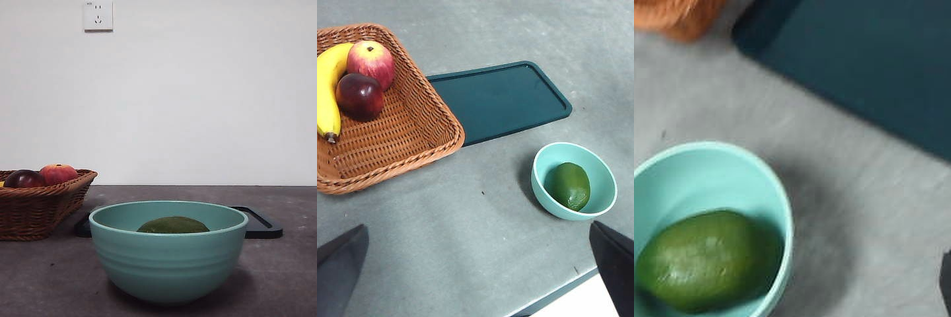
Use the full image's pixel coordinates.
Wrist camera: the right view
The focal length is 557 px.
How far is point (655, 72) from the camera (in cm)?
44.9
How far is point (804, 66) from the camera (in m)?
0.401
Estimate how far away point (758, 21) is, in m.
0.437
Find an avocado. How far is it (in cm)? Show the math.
Location: (703, 260)
Endpoints: (694, 215), (723, 309)
Size in pixels = √((723 − 694)² + (309 − 215)²) = 98 px
True size ≈ 5.5 cm
Distance = focal length × true size / size in pixels = 557 × 5.5 / 98 = 31.3 cm
